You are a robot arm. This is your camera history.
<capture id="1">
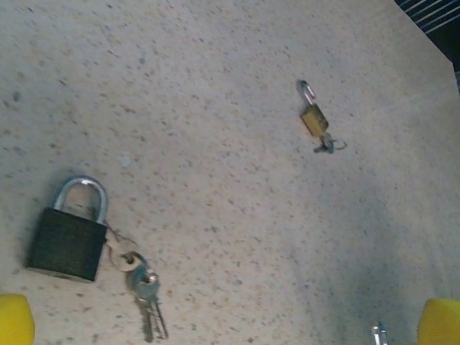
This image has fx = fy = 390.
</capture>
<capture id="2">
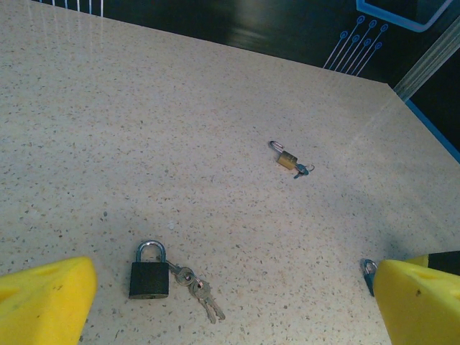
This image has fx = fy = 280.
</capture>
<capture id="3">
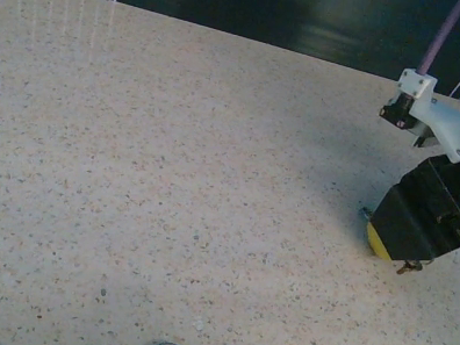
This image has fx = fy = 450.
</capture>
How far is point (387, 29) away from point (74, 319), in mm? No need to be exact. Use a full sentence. The vector from point (387, 29) to point (74, 319) has a length of 551 mm.
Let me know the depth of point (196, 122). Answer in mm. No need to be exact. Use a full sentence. The distance from the camera to point (196, 122) is 437 mm.
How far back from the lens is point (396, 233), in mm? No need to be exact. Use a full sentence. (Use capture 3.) The image puts point (396, 233) at a depth of 355 mm.
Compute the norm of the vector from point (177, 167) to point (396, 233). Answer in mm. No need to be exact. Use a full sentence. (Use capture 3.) The direct distance between point (177, 167) and point (396, 233) works out to 181 mm.
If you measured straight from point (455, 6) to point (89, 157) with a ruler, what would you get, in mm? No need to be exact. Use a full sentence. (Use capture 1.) Measured in 3D, the distance from point (455, 6) to point (89, 157) is 680 mm.
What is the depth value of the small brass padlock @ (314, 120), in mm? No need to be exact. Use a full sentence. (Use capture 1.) Along the camera's viewing axis, the small brass padlock @ (314, 120) is 354 mm out.
